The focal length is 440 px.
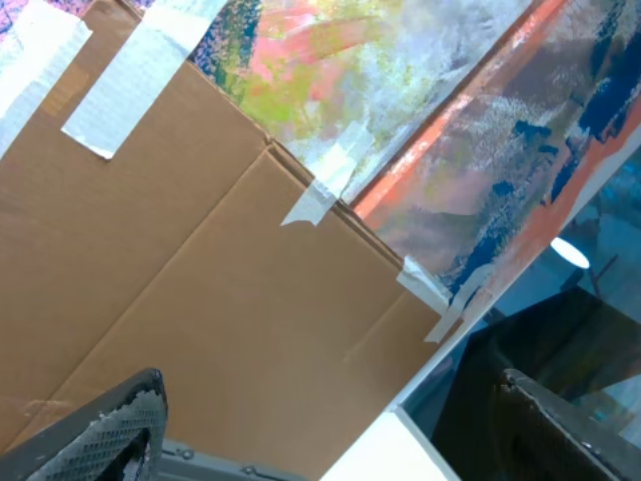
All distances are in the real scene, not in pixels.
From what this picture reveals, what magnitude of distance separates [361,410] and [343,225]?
1.445 ft

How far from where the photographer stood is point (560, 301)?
97.5cm

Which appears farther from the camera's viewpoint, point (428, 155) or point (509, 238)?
point (509, 238)

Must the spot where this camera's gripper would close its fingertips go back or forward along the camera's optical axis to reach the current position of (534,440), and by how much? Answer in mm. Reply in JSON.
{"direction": "back", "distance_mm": 18}

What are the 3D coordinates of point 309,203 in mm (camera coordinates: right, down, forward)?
(-14, -47, 559)

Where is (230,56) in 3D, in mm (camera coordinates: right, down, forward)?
(-90, -184, 434)

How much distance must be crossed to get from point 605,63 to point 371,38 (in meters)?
0.473

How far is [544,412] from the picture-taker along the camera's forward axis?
0.244 ft

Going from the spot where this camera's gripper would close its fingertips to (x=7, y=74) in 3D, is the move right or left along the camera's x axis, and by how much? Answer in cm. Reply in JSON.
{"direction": "left", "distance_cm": 25.9}

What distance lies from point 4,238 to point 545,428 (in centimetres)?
47.6

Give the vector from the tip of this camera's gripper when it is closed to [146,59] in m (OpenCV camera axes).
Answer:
(-0.159, -0.198, 0.299)

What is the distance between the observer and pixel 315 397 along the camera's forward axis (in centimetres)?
76.6

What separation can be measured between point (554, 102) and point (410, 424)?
0.668m

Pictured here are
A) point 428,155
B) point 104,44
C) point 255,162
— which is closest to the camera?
point 104,44

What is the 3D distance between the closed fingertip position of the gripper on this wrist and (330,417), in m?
0.783

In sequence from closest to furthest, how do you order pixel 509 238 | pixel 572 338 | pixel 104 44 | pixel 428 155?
pixel 104 44
pixel 428 155
pixel 509 238
pixel 572 338

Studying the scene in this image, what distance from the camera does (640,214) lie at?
2575mm

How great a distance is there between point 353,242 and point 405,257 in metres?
0.118

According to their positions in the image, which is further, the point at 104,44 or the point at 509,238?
the point at 509,238

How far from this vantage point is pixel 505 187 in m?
0.739

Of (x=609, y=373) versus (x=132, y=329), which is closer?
(x=132, y=329)

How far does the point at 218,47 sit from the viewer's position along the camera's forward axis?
0.425m

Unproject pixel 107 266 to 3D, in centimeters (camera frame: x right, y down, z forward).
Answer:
(-23.0, 2.8, 47.1)

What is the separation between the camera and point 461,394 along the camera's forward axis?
0.928 metres

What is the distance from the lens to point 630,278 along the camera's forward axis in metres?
3.001

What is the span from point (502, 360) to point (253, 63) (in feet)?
2.844

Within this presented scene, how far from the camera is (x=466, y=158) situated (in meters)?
0.663
